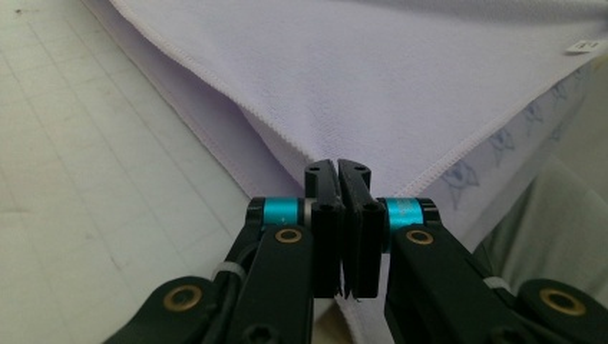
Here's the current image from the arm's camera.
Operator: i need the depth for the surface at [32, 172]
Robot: about 133 mm
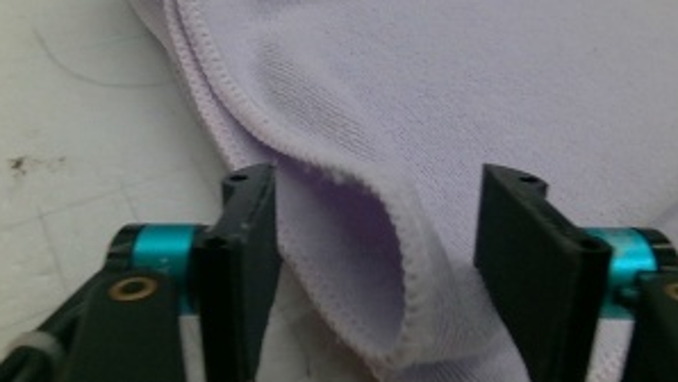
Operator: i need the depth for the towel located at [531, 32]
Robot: about 189 mm
